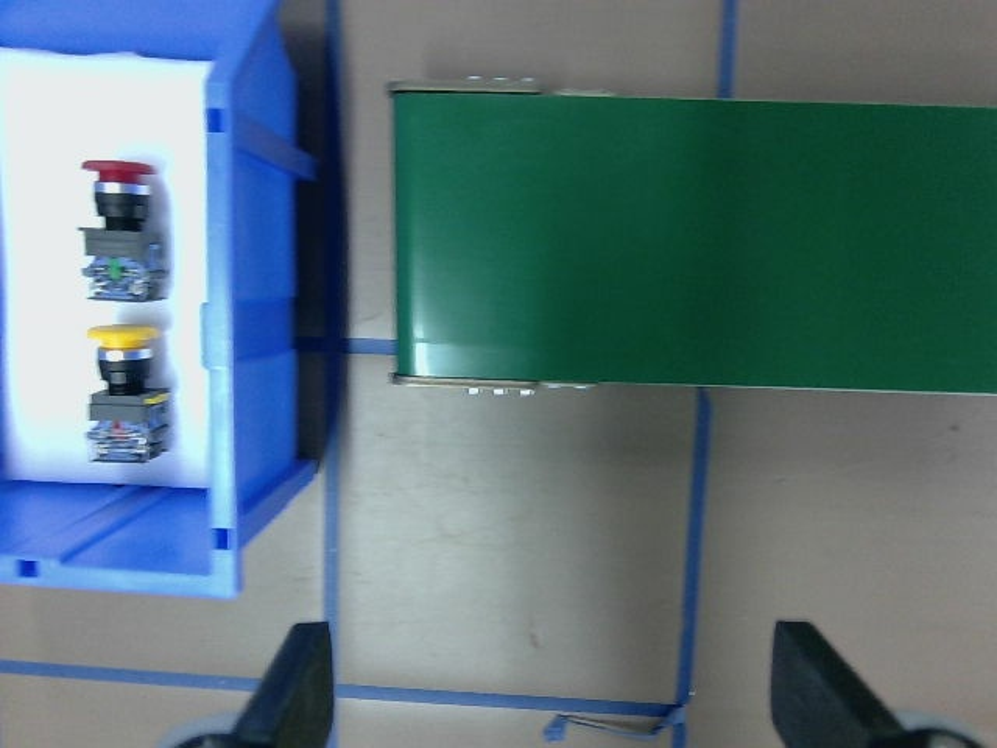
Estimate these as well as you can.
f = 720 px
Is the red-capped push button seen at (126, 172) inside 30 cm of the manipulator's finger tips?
no

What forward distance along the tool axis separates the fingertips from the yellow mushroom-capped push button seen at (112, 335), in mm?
249 mm

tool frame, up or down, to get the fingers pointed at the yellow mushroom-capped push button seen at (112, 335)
up

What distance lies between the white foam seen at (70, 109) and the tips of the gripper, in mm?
427 mm

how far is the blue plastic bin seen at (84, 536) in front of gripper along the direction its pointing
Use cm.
20.3 cm

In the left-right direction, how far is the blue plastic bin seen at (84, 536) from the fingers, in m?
0.228 m left

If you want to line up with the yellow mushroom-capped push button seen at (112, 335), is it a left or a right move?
left

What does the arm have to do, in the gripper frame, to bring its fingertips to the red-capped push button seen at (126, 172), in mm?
220 mm left, 142 mm up and 251 mm forward

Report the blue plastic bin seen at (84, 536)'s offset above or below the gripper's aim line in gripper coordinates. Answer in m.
0.048 m down

